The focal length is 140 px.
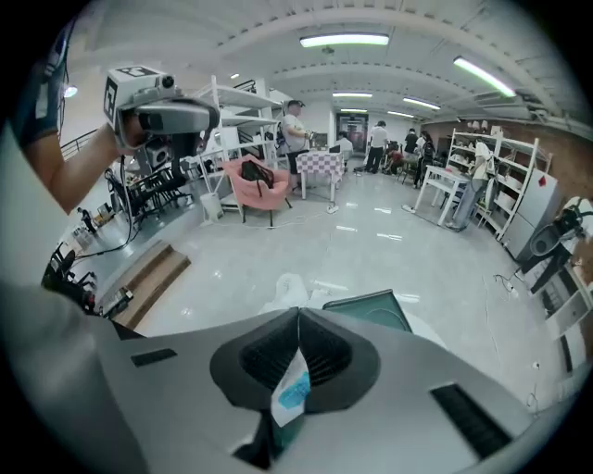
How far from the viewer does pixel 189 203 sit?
217.5cm

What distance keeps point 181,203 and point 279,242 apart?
7.349 feet

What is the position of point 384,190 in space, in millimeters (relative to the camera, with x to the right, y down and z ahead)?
(2013, -1145, 2975)

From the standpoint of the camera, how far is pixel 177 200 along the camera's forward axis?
7.304ft

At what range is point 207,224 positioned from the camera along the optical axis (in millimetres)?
2119

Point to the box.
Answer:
(370,308)

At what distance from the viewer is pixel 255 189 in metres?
1.620

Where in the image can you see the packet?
(292, 393)

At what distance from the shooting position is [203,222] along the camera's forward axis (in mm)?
2130

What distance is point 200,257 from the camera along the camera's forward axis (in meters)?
1.524

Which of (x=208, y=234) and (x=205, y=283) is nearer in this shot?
(x=205, y=283)

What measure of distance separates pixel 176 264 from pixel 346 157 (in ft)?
13.456

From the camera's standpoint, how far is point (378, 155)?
3.864m

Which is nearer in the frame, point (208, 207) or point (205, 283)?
point (205, 283)

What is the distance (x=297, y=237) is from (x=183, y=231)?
187.9 cm

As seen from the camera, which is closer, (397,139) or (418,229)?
(418,229)

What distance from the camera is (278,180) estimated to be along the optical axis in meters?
2.005

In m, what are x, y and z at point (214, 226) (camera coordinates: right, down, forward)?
(-1.405, -0.188, 2.082)

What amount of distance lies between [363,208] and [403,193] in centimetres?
165.6
